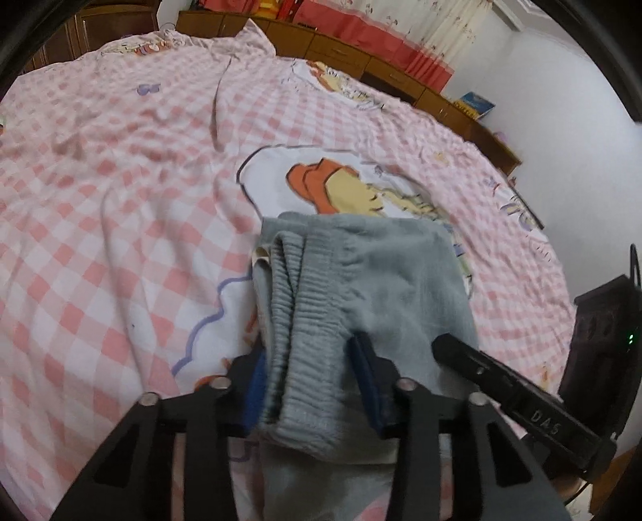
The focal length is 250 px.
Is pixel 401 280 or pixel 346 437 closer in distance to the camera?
pixel 346 437

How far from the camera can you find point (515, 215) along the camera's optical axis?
1.813ft

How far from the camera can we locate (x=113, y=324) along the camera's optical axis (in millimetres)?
99

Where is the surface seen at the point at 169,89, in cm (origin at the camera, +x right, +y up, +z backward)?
(-22.7, 29.7, -26.1)

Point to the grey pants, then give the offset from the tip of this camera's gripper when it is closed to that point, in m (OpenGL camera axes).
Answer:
(361,281), offset (0.029, 0.031, -0.006)

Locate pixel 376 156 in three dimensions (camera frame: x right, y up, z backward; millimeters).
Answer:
(114, 202, -378)

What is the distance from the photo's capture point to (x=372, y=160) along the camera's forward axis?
0.365 meters

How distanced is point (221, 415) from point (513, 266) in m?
0.572

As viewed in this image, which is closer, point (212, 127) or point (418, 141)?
point (212, 127)

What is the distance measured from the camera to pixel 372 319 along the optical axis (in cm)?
12.4

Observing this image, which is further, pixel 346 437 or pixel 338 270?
pixel 338 270

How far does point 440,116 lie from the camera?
5.844ft

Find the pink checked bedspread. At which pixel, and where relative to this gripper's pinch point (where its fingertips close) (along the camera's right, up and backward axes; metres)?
(120,200), offset (-0.157, 0.095, -0.022)

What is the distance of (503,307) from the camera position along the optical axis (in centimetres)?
29.7

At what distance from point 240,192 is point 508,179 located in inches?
95.92

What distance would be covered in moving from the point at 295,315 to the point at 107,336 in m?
0.104

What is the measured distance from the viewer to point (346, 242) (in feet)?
0.473

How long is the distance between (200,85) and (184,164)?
0.242 m

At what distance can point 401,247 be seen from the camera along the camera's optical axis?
15.5 centimetres
